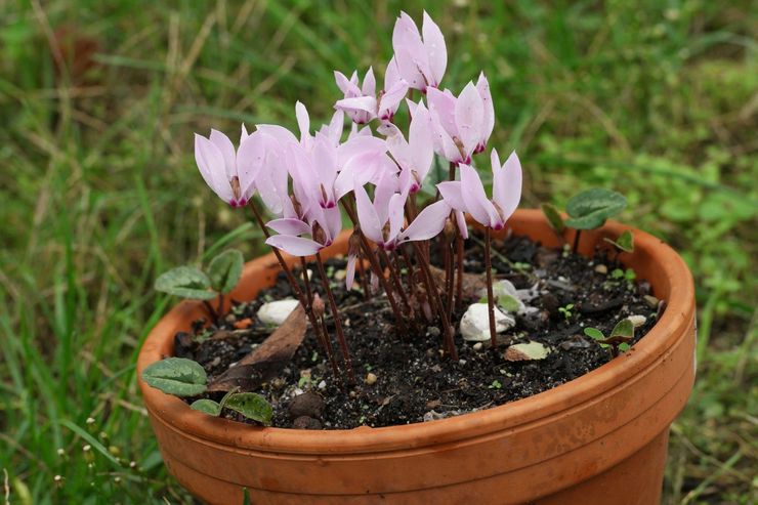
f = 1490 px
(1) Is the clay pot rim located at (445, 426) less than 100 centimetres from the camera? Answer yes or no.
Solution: yes
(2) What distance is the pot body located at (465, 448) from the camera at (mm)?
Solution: approx. 507 millimetres
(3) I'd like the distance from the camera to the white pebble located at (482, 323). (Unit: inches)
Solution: approx. 22.9 inches
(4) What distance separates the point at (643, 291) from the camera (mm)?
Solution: approx. 612 millimetres
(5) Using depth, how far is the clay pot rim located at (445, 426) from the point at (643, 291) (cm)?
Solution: approx. 14.4 centimetres
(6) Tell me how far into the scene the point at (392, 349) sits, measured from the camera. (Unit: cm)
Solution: approx. 58.9 centimetres
